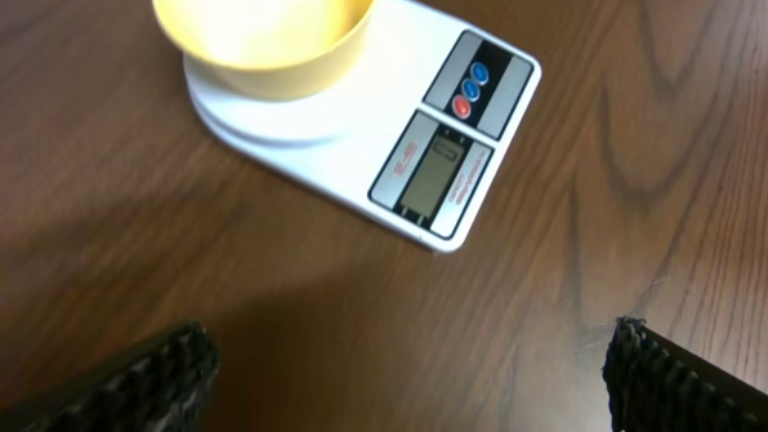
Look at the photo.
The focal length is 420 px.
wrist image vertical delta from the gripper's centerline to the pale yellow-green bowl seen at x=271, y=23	5.7 centimeters up
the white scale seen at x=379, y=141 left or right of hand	left
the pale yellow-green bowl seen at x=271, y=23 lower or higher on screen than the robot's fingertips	higher
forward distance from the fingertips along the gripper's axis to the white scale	17.2 centimeters
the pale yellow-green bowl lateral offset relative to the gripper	8.7 centimeters left
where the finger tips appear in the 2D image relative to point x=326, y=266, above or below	below
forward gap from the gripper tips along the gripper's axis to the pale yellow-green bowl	20.5 centimeters
